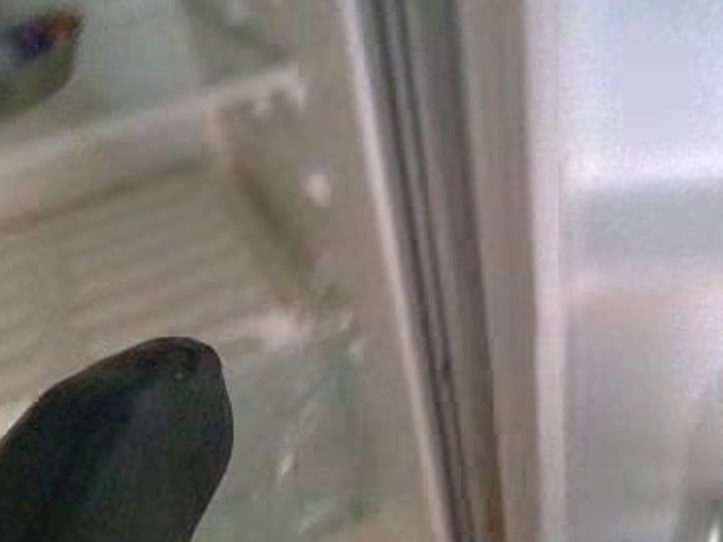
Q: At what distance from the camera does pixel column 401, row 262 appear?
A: 42.2 centimetres
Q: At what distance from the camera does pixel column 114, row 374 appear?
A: 8.4 centimetres
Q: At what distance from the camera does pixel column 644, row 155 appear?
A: 36.0 centimetres
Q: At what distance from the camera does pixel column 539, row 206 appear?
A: 30.7 centimetres
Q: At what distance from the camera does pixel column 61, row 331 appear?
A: 52.6 centimetres
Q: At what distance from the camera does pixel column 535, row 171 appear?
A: 29.8 centimetres
